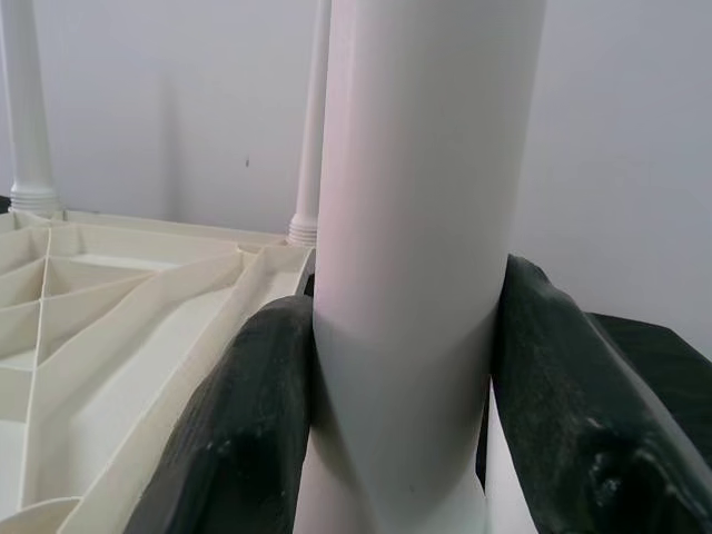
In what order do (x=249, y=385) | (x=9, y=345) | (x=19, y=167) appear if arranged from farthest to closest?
1. (x=19, y=167)
2. (x=9, y=345)
3. (x=249, y=385)

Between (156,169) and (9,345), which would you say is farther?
(156,169)

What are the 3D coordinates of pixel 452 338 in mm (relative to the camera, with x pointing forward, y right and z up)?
(74, 16, -13)

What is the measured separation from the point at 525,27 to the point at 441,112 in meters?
0.018

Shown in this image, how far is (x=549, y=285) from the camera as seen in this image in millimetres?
77

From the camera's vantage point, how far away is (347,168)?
72 mm

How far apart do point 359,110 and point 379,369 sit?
0.042 m

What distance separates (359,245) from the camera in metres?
0.072

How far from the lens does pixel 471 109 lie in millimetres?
67

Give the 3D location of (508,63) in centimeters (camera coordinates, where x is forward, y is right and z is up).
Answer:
(6.8, 2.3, 3.0)

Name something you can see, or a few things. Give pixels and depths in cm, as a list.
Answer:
- tube (417, 223): 6.9 cm

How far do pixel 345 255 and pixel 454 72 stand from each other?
3.2cm

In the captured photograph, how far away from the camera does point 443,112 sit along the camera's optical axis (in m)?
0.067

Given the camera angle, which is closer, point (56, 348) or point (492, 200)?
point (492, 200)

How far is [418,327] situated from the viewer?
72mm

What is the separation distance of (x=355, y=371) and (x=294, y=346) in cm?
1.2

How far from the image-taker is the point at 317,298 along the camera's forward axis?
0.262 feet

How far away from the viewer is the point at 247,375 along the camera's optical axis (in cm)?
6.3
